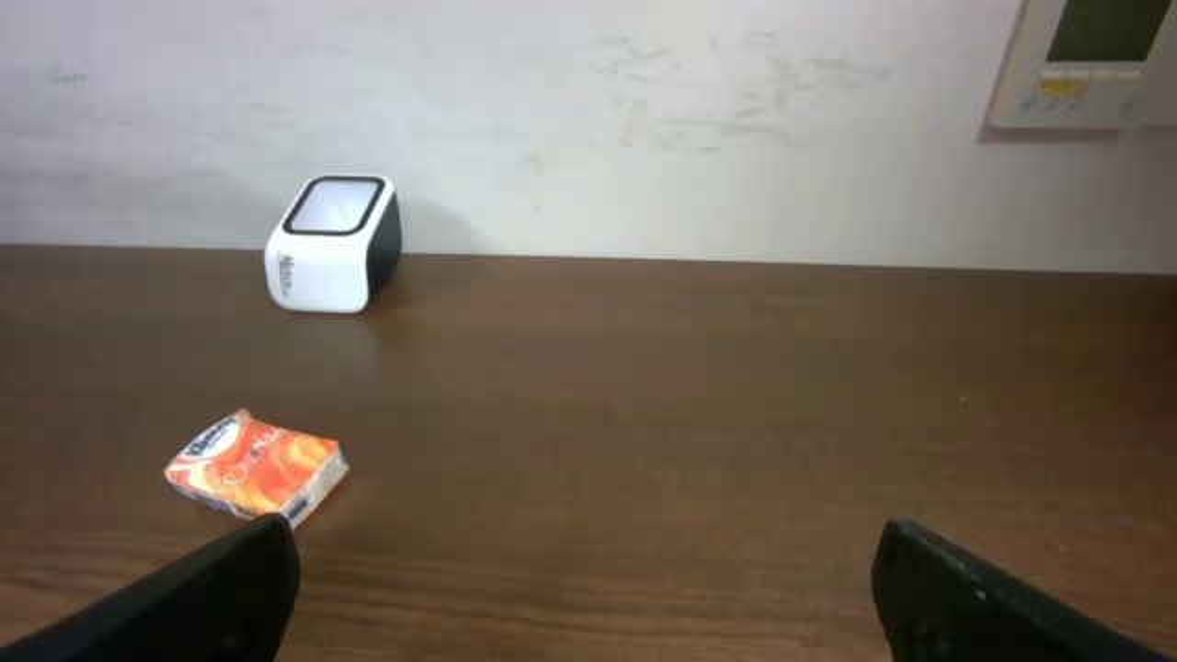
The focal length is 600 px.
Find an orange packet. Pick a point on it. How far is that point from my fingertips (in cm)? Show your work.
Where the fingertips would meet: pixel (581, 547), depth ≈ 9.5 cm
Orange packet: pixel (254, 467), depth ≈ 31.0 cm
Forward = object depth - fingertip depth = 31.0 - 9.5 = 21.5 cm
Right of the fingertips ≈ -17.1 cm
Down from the fingertips ≈ 3.8 cm
Distance = sqrt(forward^2 + right^2 + down^2) = sqrt(21.5^2 + (-17.1)^2 + 3.8^2) = 27.7 cm
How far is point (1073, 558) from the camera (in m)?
0.300
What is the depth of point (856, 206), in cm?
59.2
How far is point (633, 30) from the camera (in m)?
0.525
